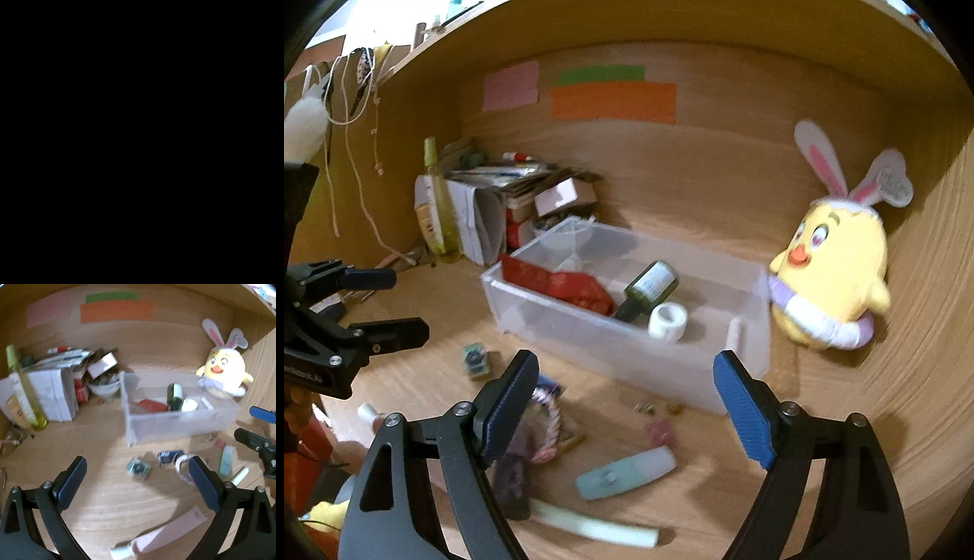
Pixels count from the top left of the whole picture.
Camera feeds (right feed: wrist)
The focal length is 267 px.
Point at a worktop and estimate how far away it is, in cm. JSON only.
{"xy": [833, 384], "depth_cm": 22.2}
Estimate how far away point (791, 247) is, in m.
0.28
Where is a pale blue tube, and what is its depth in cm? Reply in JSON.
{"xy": [624, 474], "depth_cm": 15.5}
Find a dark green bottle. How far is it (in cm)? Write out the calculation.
Pixel: (650, 287)
Edge pixels: (631, 282), (656, 305)
Apparent size = √((656 − 631)² + (305 − 282)²) = 34 px
True size ≈ 3.7 cm
Distance from the camera = focal length × true size / apparent size = 267 × 3.7 / 34 = 29.1 cm
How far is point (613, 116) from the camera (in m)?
0.35
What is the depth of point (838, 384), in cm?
22.1
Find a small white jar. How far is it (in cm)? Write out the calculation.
Pixel: (667, 321)
Edge pixels: (649, 317), (686, 325)
Apparent size = √((686 − 649)² + (325 − 317)²) = 38 px
True size ≈ 4.0 cm
Distance from the camera = focal length × true size / apparent size = 267 × 4.0 / 38 = 28.1 cm
